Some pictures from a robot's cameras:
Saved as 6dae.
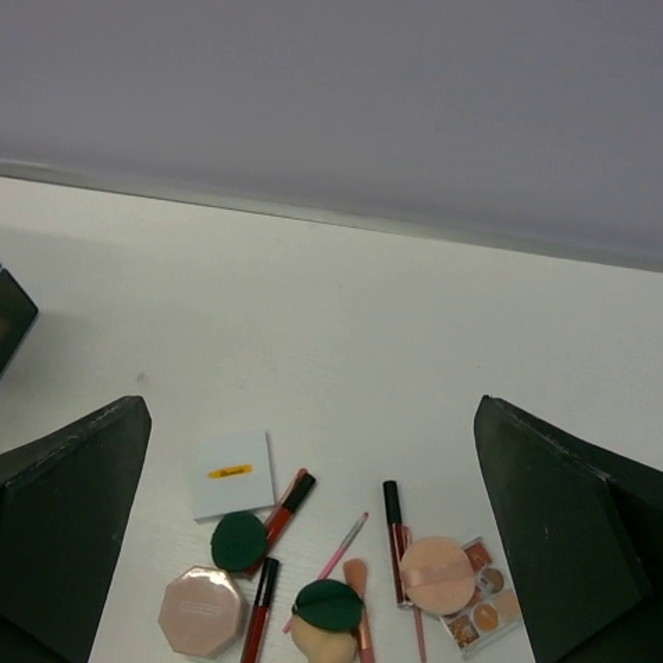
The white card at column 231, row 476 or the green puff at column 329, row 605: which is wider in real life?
white card
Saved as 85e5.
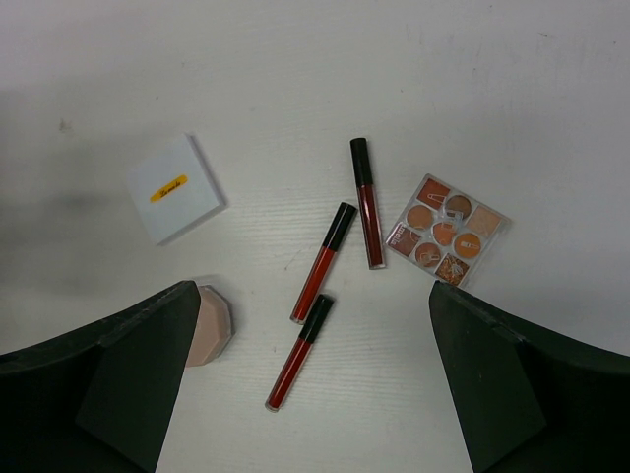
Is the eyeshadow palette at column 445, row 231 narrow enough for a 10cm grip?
yep
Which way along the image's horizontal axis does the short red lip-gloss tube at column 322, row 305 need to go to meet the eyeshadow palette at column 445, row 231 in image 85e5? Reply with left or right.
right
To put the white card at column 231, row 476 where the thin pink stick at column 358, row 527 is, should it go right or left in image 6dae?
right
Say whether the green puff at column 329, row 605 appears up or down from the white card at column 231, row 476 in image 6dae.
down
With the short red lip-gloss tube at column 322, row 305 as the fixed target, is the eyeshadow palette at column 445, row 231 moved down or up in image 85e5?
down
